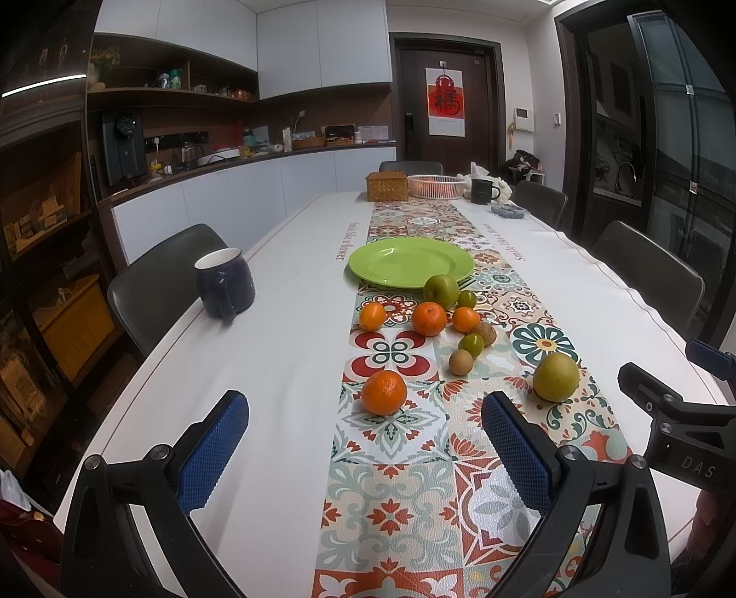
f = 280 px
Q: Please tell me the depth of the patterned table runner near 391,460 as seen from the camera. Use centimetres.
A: Around 20.4 cm.
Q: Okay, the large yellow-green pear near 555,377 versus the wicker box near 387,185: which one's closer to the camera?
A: The large yellow-green pear.
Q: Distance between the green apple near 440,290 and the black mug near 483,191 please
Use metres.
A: Around 0.812 m.
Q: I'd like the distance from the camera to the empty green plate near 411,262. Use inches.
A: Around 19.9 in.
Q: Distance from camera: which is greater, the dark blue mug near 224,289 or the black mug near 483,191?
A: The black mug.
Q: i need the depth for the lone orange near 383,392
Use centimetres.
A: Around 22.7 cm.
